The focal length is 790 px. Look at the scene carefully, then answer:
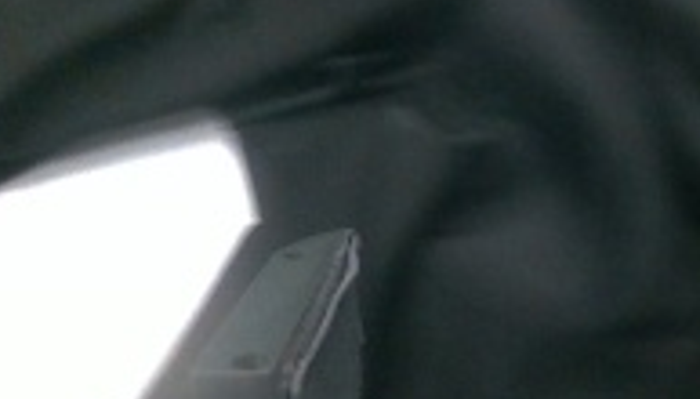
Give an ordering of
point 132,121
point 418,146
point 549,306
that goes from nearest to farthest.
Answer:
point 549,306
point 418,146
point 132,121

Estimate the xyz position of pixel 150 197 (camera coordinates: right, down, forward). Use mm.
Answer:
(-47, 0, 201)

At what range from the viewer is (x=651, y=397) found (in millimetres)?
126

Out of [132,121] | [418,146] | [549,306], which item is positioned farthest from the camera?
[132,121]

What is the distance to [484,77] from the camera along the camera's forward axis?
7.52 inches

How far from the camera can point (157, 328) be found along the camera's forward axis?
0.585 feet

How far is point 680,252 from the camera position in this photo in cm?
15.1

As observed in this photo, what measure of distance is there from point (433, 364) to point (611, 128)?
0.225 feet

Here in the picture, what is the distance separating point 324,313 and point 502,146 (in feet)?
0.347

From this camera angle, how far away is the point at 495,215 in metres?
0.168

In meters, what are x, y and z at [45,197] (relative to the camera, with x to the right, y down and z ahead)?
(-0.074, 0.000, 0.211)

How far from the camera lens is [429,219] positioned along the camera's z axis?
6.63 inches

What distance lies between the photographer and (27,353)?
18.3 cm

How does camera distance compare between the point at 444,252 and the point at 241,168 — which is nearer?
the point at 444,252

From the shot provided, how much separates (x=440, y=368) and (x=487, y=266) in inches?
1.00

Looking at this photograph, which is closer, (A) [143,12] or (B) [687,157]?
(B) [687,157]

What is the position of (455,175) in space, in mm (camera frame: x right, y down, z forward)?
(24, -5, 174)

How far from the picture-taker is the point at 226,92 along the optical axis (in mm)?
207

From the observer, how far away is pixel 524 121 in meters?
0.181

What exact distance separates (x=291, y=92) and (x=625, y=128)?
83mm

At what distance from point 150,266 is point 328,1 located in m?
0.079

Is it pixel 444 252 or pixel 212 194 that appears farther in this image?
pixel 212 194

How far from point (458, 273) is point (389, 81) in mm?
61
